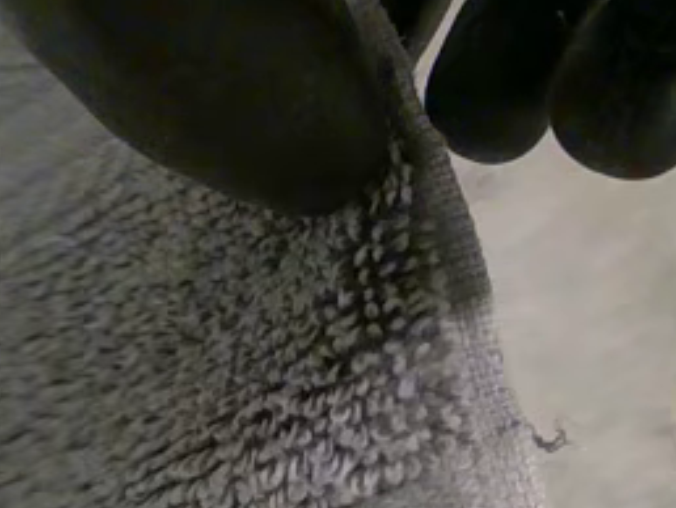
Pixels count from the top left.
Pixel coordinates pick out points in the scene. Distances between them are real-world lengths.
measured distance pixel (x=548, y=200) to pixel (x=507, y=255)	47 millimetres
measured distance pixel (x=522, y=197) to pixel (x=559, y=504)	210 millimetres
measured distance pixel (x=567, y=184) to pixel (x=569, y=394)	139 millimetres
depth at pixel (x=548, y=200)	665 millimetres
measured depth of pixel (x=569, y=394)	672 millimetres
